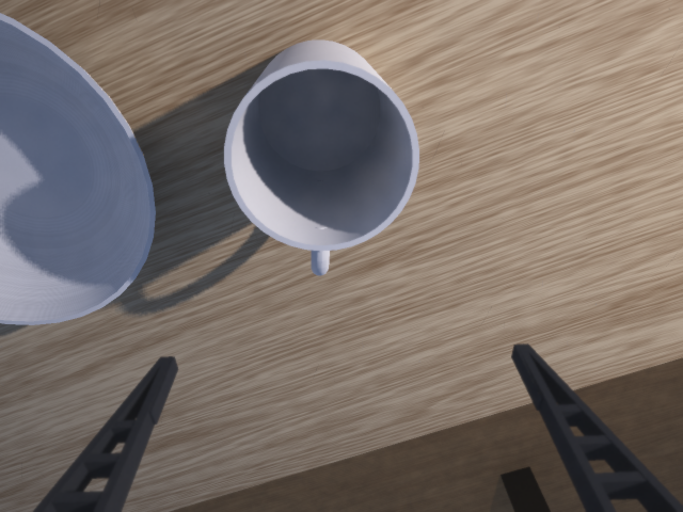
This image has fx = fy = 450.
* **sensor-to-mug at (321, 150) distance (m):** 0.302
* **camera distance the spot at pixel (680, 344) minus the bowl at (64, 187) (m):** 0.106
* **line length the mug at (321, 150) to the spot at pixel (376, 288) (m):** 0.122
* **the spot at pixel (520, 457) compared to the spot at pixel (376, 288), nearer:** spot at pixel (376, 288)
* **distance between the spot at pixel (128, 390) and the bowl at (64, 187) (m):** 0.194
